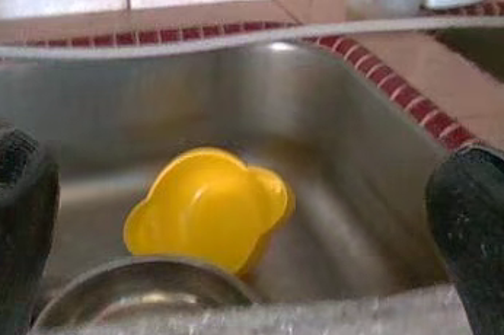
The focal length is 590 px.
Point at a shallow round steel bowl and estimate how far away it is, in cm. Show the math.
Position in the image: (124, 289)
Edge pixels: (52, 298), (232, 276)
Size in the image = √((232 - 52)² + (298 - 276)²) = 181 px
True size ≈ 12.8 cm
Distance = focal length · true size / size in the image = 590 · 12.8 / 181 = 41.7 cm
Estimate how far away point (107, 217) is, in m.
0.528
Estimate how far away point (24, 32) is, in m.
0.522
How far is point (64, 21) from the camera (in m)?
0.547
